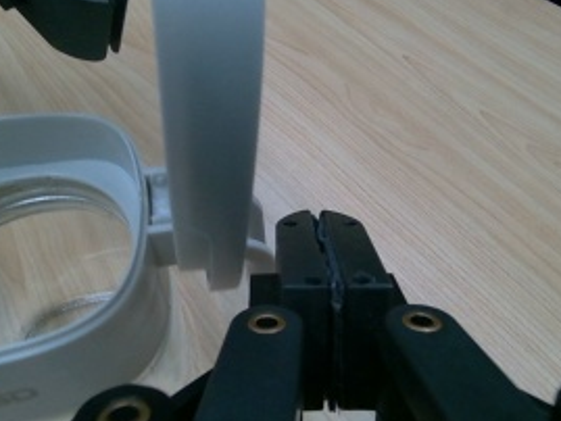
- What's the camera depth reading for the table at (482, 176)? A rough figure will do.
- 11 inches
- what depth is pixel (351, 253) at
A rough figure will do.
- 4 inches
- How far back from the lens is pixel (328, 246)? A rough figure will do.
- 4 inches
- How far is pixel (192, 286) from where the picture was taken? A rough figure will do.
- 8 inches
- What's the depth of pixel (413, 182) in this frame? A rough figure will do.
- 10 inches
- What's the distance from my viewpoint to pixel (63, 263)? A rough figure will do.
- 9 inches
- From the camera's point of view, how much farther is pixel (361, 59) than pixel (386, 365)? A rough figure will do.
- 11 inches
